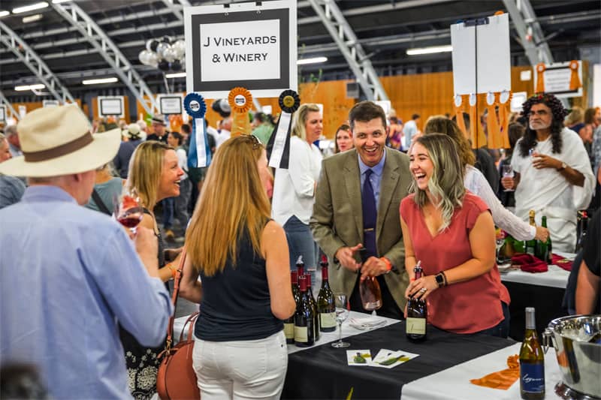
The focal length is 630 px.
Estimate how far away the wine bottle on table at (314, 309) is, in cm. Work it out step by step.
Edge pixels: (308, 271), (318, 340)
Real span ≈ 26.7 cm
Apparent span = √((318 − 308)² + (340 − 271)²) = 70 px
Distance = focal length × real span / apparent span = 630 × 26.7 / 70 = 240.3 cm
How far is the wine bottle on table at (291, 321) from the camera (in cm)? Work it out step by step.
Edge pixels: (295, 270), (288, 344)
Real span ≈ 27.9 cm
Apparent span = √((295 − 288)² + (344 − 270)²) = 74 px
Distance = focal length × real span / apparent span = 630 × 27.9 / 74 = 237.5 cm
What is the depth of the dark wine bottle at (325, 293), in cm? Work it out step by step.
Edge pixels: (322, 255), (331, 332)
Real span ≈ 31.1 cm
Apparent span = √((331 − 322)² + (332 − 255)²) = 78 px
Distance = focal length × real span / apparent span = 630 × 31.1 / 78 = 251.2 cm
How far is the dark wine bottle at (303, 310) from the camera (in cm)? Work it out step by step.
Edge pixels: (305, 274), (305, 347)
Real span ≈ 27.2 cm
Apparent span = 347 − 274 = 73 px
Distance = focal length × real span / apparent span = 630 × 27.2 / 73 = 234.7 cm
